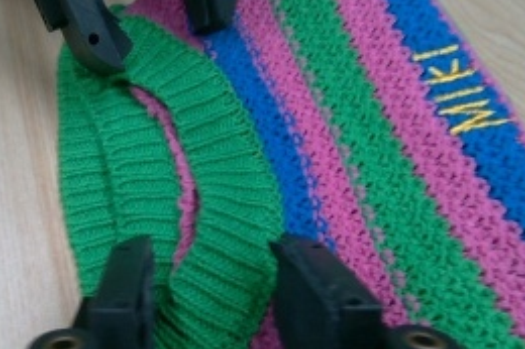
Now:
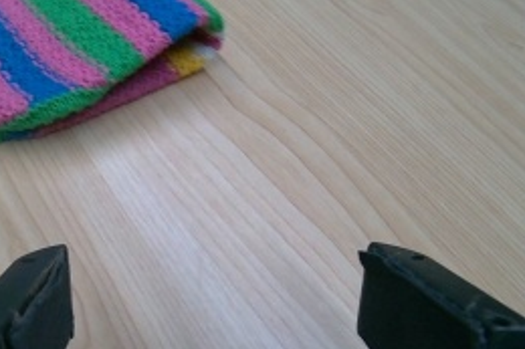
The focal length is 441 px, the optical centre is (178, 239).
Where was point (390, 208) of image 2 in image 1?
out of view
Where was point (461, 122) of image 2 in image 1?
out of view
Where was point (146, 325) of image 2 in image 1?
out of view
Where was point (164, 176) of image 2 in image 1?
out of view
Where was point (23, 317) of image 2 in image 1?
on the gripper
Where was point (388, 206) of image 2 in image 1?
out of view
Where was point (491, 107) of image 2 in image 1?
out of view
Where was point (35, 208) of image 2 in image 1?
out of view
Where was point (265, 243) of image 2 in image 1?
out of view
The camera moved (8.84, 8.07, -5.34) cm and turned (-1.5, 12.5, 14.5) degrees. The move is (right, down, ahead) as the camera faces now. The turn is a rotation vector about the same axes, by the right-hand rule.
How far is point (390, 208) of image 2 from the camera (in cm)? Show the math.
In image 1: out of view, so can't triangulate
Depth ≈ 18.2 cm
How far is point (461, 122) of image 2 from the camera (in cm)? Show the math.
In image 1: out of view, so can't triangulate
Depth ≈ 21.5 cm
